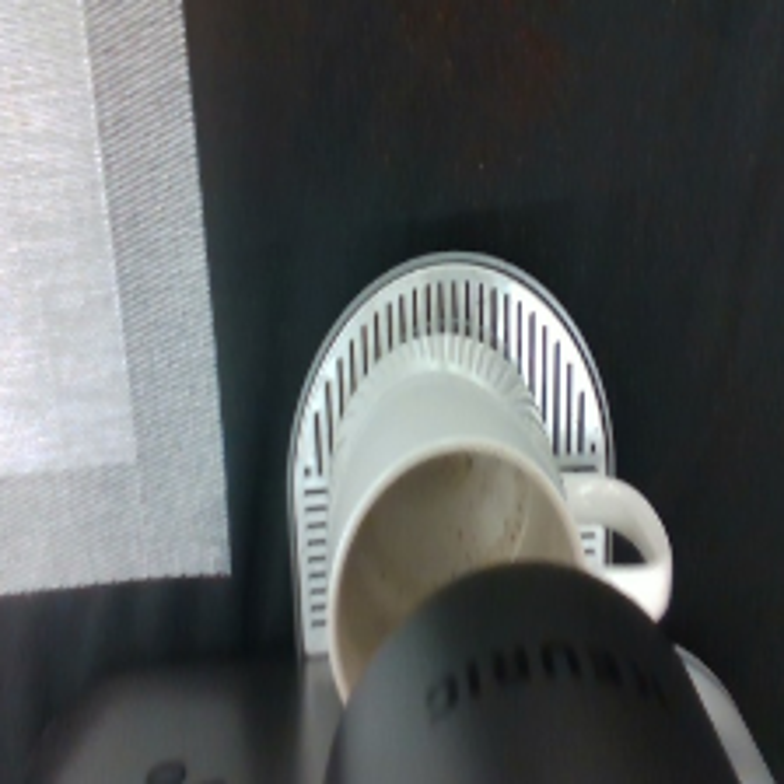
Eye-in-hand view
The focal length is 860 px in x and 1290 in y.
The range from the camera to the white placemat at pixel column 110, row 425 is 41 cm.
